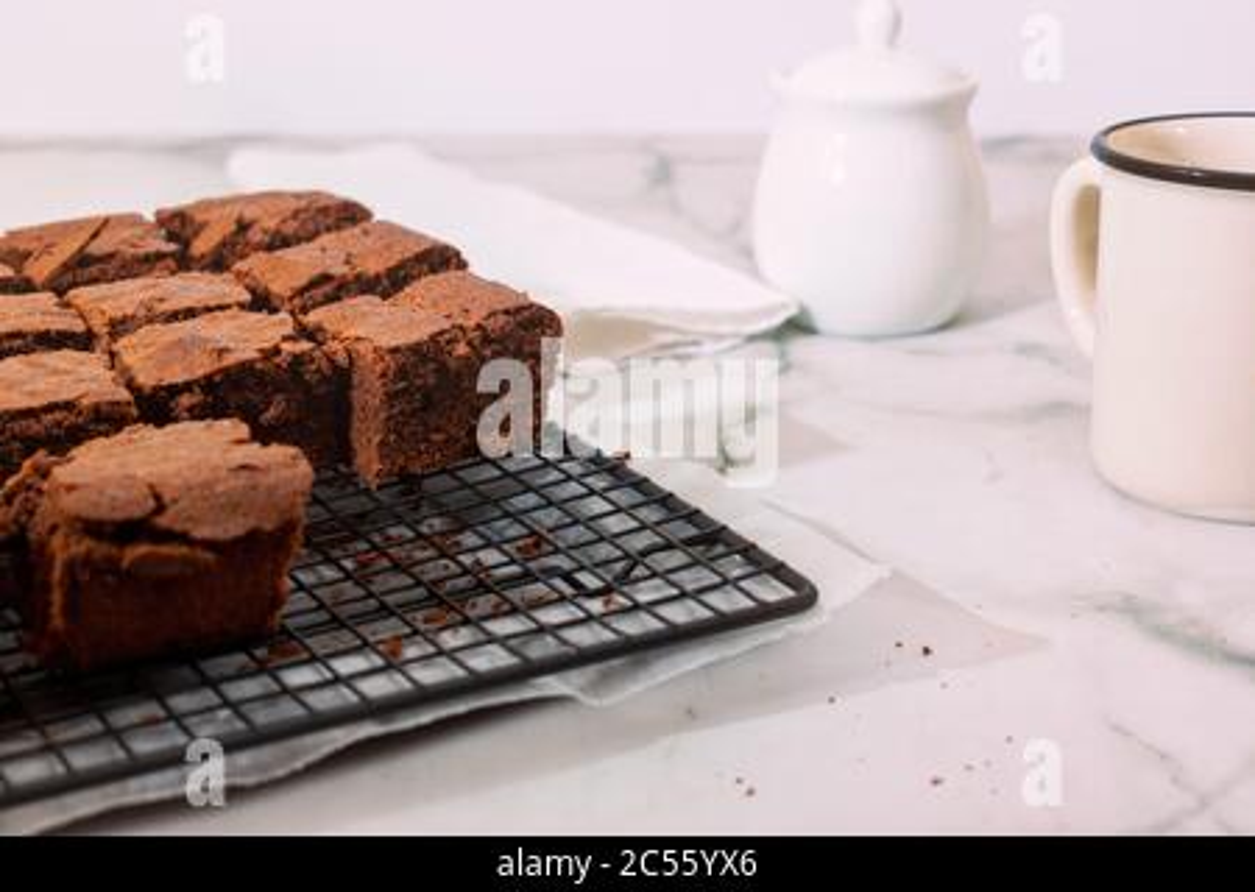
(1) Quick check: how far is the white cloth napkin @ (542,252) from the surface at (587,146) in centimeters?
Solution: Approximately 19.4cm.
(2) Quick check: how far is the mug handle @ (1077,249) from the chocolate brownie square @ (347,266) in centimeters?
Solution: Approximately 17.6cm.
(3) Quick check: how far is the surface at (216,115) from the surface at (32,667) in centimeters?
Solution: Approximately 46.4cm.
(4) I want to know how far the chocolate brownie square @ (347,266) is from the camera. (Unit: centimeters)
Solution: Approximately 69.4cm.
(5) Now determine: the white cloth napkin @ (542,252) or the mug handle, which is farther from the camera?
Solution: The white cloth napkin.
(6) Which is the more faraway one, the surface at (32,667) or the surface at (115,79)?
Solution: The surface at (115,79).
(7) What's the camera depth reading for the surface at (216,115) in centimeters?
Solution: Approximately 100.1cm.
